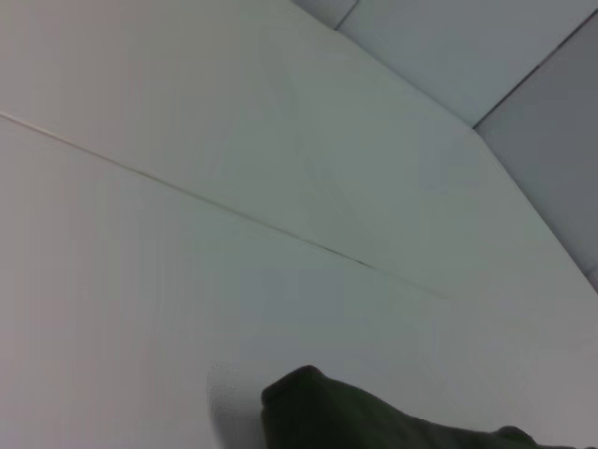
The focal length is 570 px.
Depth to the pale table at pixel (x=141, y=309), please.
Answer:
24.7 centimeters
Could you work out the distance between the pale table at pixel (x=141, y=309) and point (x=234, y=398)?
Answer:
5.6 centimeters
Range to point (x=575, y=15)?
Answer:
96.8 centimeters
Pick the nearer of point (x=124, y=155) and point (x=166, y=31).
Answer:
point (x=124, y=155)
